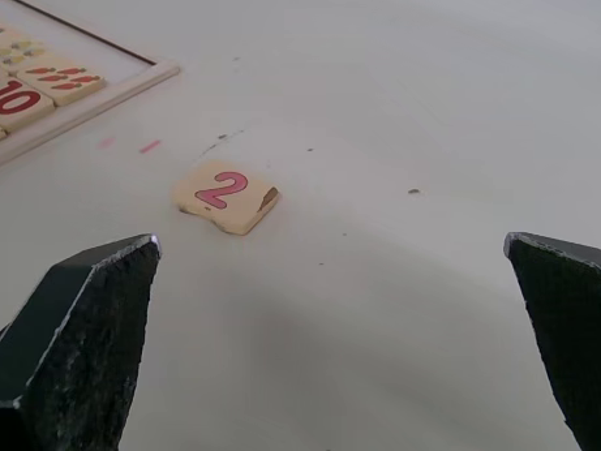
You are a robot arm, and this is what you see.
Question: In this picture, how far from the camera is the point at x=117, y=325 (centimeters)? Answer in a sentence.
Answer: The distance from the camera to the point at x=117, y=325 is 7.9 cm.

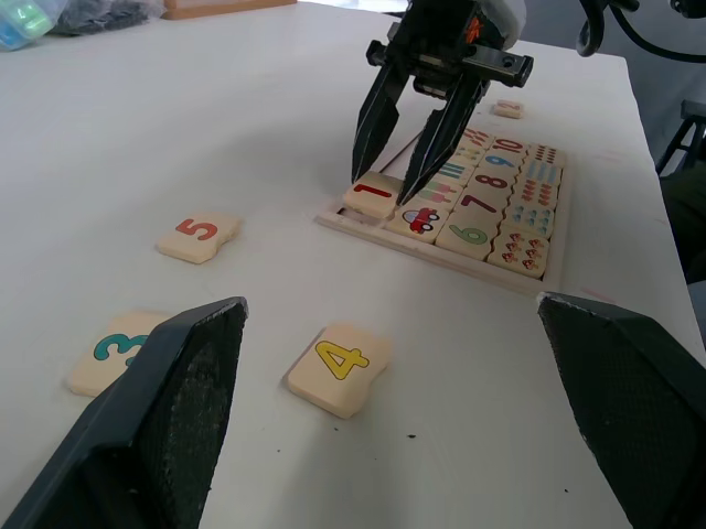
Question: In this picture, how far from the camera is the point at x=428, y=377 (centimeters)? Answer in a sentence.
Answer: The distance from the camera to the point at x=428, y=377 is 16.1 cm.

